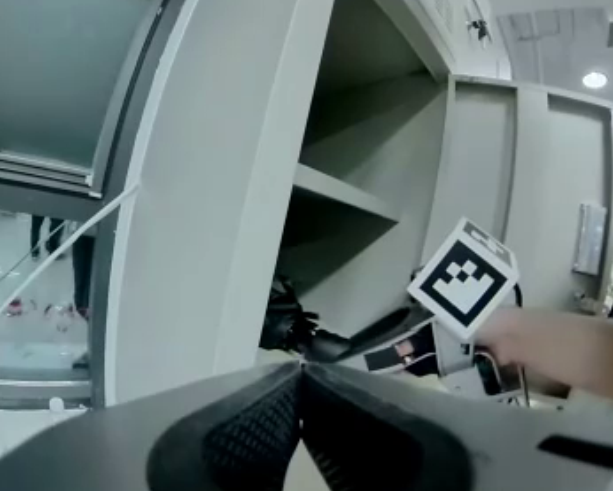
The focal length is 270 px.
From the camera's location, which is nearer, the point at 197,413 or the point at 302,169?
the point at 197,413

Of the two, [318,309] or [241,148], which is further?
[318,309]

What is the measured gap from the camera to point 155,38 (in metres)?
0.56

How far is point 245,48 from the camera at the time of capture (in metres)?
0.18

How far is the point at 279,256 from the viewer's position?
22.92 inches

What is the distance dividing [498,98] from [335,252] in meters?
0.35

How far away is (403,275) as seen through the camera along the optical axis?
1.235ft

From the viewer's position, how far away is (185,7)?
57.2 cm

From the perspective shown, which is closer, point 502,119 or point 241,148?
point 241,148

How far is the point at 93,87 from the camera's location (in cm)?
54.9

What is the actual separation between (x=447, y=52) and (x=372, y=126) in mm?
171

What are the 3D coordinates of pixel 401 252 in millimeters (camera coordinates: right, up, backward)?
(140, -11, -383)

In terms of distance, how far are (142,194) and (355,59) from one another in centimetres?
40.1

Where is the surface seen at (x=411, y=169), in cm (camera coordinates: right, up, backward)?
(16.0, 11.5, -38.1)

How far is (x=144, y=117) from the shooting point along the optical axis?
0.60 metres

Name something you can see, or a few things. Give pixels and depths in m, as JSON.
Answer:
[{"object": "umbrella", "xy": [294, 321], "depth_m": 0.310}]

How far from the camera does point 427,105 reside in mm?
362

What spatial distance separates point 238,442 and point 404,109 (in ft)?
1.53
